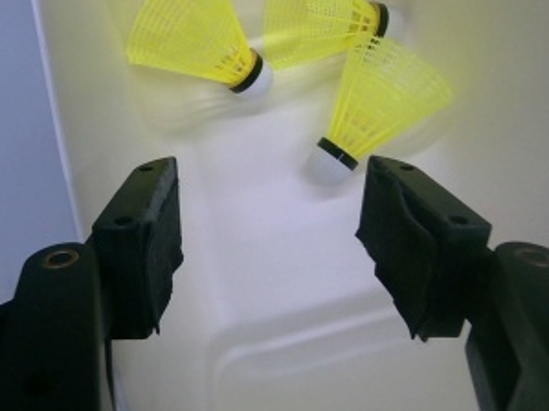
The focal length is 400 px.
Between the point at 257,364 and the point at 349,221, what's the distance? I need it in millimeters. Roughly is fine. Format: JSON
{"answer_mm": 103}
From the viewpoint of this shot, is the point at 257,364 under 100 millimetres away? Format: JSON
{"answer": false}
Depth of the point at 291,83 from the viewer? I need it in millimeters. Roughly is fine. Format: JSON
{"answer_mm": 253}
